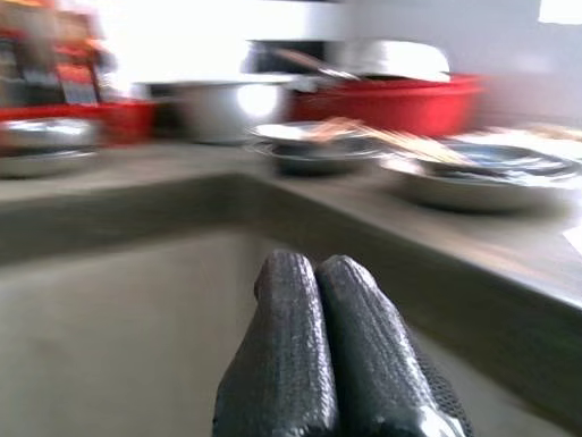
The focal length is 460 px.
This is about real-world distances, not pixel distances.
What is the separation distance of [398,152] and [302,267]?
44.5 centimetres

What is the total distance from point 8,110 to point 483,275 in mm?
815

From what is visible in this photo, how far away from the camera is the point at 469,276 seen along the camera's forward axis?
31.7 centimetres

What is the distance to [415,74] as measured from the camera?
83.0 cm

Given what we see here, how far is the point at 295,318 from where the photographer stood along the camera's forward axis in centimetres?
7.0

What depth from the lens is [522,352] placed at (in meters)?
0.292

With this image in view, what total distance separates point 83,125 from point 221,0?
23.02 inches

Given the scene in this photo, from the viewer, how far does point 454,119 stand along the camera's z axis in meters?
0.859

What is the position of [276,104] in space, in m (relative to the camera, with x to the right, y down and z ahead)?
(-0.029, -0.215, 0.881)

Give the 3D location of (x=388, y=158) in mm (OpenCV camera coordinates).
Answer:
(100, -62, 481)

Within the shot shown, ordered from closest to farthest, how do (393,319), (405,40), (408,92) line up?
(393,319) < (408,92) < (405,40)

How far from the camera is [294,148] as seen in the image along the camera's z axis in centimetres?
58.2

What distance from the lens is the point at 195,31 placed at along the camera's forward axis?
1.116 meters

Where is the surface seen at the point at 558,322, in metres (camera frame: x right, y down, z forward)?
(0.153, 0.060, 0.267)

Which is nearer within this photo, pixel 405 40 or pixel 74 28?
pixel 74 28

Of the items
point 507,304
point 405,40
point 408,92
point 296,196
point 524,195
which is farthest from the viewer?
point 405,40

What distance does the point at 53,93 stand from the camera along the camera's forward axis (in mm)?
853

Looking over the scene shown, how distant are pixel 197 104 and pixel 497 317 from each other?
0.697 meters

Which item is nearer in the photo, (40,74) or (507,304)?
(507,304)

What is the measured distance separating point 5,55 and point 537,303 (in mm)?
904

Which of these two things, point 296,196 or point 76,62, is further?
point 76,62

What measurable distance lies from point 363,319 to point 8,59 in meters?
0.948

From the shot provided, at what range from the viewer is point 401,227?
1.260 feet
